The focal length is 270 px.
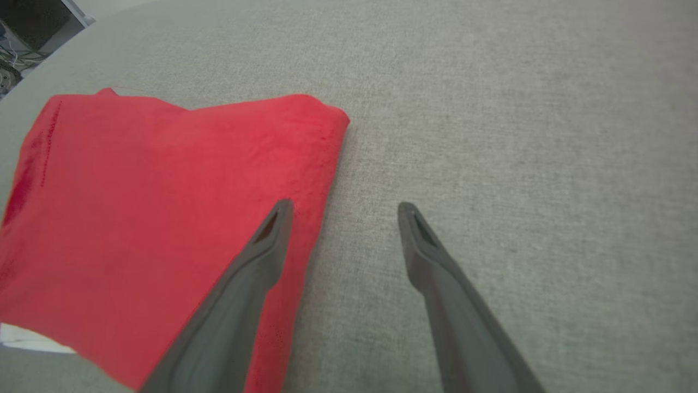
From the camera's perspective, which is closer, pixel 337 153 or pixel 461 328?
pixel 461 328

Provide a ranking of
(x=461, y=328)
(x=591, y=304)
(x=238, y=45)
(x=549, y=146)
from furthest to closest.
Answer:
(x=238, y=45) → (x=549, y=146) → (x=591, y=304) → (x=461, y=328)

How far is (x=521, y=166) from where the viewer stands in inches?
5.12

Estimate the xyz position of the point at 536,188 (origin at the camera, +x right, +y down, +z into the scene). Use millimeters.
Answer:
(88, -2, 124)

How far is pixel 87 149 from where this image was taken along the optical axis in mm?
155

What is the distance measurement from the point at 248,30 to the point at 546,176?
0.268 metres

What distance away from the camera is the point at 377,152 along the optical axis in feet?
0.490

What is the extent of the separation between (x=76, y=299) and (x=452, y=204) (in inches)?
7.38

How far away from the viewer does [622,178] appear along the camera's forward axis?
0.119 meters

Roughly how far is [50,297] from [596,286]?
0.253m

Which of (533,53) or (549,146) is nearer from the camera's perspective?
(549,146)

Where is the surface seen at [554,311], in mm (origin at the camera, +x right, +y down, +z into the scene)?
(81, 47, 102)

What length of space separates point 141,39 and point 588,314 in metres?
0.443

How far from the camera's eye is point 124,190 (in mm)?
137

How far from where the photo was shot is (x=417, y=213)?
0.099m

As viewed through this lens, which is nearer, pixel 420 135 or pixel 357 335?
pixel 357 335

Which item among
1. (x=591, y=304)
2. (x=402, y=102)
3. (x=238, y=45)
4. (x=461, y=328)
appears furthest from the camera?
(x=238, y=45)

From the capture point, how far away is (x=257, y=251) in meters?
0.078

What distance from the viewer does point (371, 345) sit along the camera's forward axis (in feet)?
0.360

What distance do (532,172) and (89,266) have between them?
8.76 inches

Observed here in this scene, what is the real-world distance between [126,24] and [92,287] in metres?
0.390

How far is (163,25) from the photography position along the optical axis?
0.306 m

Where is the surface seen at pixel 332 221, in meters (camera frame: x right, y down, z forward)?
(-0.007, 0.014, 0.135)
